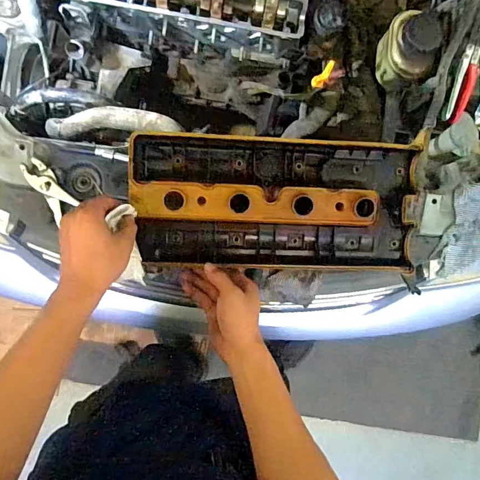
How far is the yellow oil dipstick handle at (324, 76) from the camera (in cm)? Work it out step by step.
Edges: (336, 62), (312, 89)
Actual size ~ 6.3 cm
Size in the image = sqrt((336 - 312)**2 + (89 - 62)**2) = 36 px
Focal length ~ 410 px
Distance from the camera = focal length * actual size / size in the image = 410 * 6.3 / 36 = 71.8 cm
